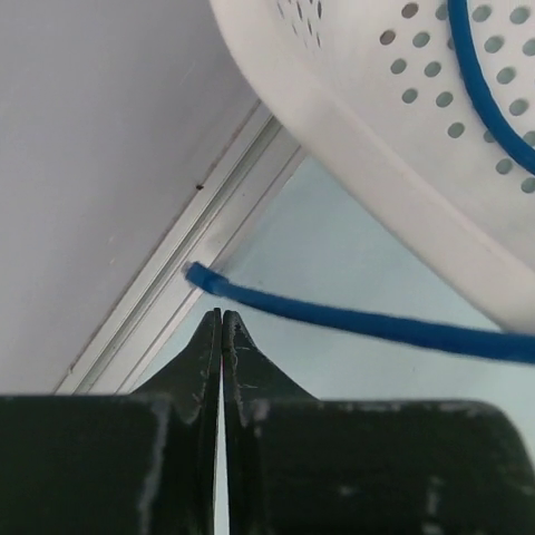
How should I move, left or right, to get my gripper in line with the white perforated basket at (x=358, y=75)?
right

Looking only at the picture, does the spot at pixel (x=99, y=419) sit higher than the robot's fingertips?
no

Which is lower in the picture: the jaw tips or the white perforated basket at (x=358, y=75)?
the jaw tips

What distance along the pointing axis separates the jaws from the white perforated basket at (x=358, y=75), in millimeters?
75mm

